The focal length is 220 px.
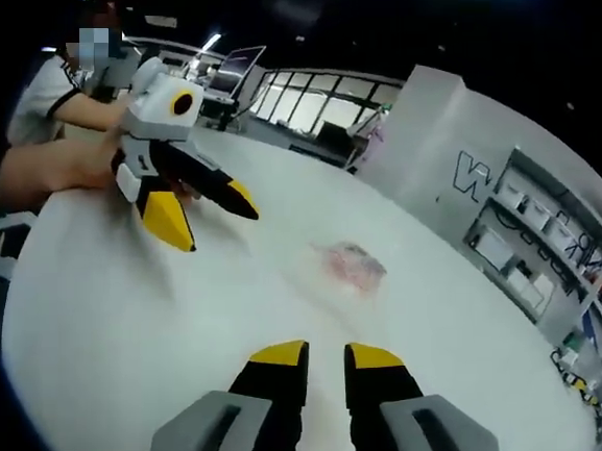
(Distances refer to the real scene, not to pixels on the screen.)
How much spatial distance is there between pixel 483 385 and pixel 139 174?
41.2cm

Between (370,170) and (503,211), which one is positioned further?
(370,170)

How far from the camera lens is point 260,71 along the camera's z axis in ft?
14.874

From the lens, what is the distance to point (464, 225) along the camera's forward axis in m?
2.054

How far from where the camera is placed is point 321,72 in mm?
3946

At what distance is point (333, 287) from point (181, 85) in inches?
10.02

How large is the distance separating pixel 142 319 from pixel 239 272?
0.097 meters

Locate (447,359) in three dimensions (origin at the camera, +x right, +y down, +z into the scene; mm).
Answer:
(165, 153, 177)

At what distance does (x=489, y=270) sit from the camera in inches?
58.85

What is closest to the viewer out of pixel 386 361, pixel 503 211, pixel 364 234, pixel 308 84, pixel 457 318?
pixel 386 361

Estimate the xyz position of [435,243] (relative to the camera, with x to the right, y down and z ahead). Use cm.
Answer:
(49.7, 5.9, 71.2)

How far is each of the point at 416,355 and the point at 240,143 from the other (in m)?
0.755

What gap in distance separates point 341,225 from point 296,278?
21.4cm

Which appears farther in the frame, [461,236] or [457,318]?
[461,236]

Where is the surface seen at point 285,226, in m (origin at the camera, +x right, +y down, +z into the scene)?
(-0.022, 0.001, 0.306)

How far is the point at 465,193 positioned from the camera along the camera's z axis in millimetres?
2039

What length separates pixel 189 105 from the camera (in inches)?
6.85

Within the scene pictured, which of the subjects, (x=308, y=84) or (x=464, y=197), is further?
(x=308, y=84)

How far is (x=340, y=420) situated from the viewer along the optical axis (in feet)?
0.317

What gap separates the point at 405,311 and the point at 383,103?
12.931 ft

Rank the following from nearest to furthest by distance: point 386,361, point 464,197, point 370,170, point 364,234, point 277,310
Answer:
point 386,361 → point 277,310 → point 364,234 → point 464,197 → point 370,170

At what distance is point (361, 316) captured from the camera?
0.201 metres

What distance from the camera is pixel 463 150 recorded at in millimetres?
2008
